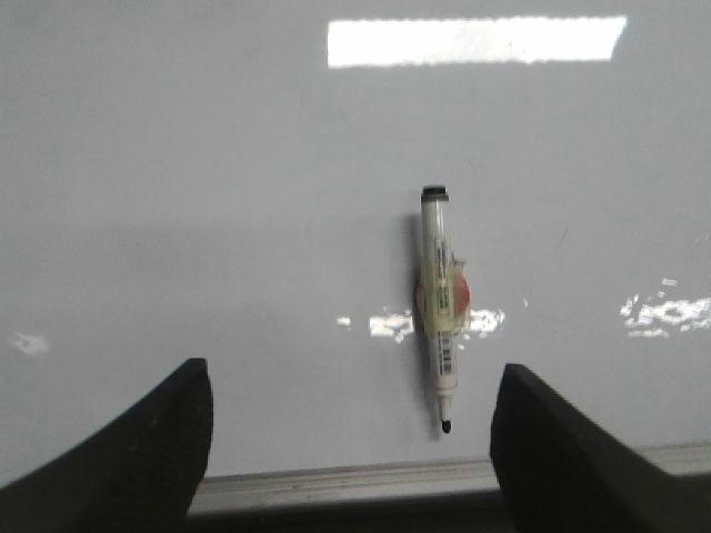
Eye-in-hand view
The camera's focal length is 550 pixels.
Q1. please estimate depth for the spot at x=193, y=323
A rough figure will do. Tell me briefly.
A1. About 306 millimeters.

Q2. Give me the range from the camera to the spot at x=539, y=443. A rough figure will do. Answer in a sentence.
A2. It's 92 millimeters away.

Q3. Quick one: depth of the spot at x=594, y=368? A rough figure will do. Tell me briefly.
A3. About 327 millimeters.

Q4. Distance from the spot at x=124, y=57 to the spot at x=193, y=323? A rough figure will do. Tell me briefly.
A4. Approximately 156 millimeters.

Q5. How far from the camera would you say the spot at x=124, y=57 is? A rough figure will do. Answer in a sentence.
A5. I'd estimate 314 millimeters.

